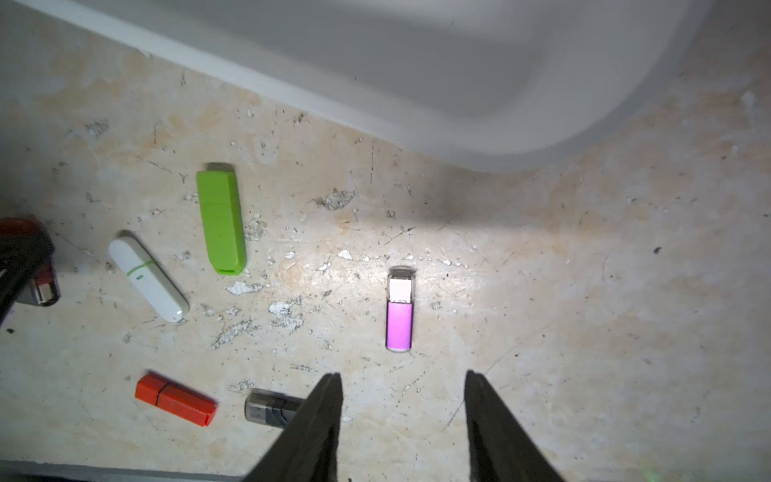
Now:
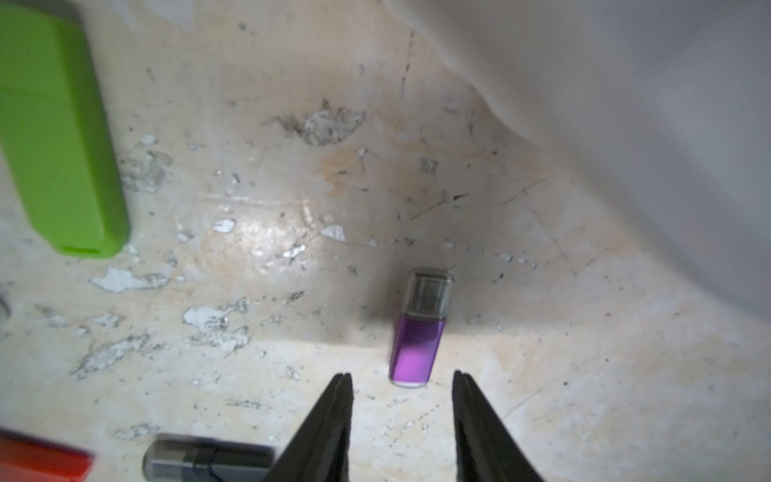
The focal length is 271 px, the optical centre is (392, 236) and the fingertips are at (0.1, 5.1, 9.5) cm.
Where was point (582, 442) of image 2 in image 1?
[548, 411]
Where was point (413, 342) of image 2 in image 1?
[397, 321]
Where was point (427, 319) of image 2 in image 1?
[402, 304]
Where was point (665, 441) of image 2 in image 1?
[627, 415]
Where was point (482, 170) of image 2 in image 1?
[421, 213]
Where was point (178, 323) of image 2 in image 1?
[266, 312]
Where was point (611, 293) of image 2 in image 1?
[528, 283]
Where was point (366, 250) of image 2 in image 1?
[363, 263]
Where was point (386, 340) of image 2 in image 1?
[382, 321]
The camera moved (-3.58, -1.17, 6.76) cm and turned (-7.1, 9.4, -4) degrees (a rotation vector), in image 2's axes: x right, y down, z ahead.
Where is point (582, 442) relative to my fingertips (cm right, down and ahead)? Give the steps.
Same point in image 1: (548, 411)
Lens distortion: small
With the camera's turn undone = (548, 411) rotated by (7.1, -9.4, 4) degrees = (476, 364)
Shift in x = 476 − 582 = -106 px
Pixels from centre = 476 − 392 = 84 px
Depth = (focal length × move right − pixels from centre × move ahead) ÷ shift = (271 × (-3.58) − 84 × 6.76) ÷ (-106) = (-970.18 − 567.84) ÷ (-106) = -1538.02 ÷ (-106) = 14.5 cm
Right of the camera ≈ 10.2 cm
Down from the camera ≈ 10.4 cm
Offset = (right, down, depth) − fingertips = (10.2, 10.4, 14.5) − (0.1, 5.1, 9.5) = (10.1, 5.3, 5.0) cm
Between the fingers? no
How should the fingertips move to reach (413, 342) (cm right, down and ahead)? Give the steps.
Same point in image 1: (397, 321)
Lens distortion: small
With the camera's turn undone = (397, 321) rotated by (7.1, -9.4, 4) degrees = (348, 285)
Shift in x = 348 − 413 = -65 px
Pixels from centre = 348 − 392 = -44 px
Depth = (focal length × move right − pixels from centre × move ahead) ÷ shift = (271 × (-3.58) − (-44) × 6.76) ÷ (-65) = (-970.18 − (-297.44)) ÷ (-65) = -672.74 ÷ (-65) = 10.3 cm
Right of the camera ≈ 0.8 cm
Down from the camera ≈ 3.8 cm
Offset = (right, down, depth) − fingertips = (0.8, 3.8, 10.3) − (0.1, 5.1, 9.5) = (0.7, -1.3, 0.8) cm
Between the fingers? maybe
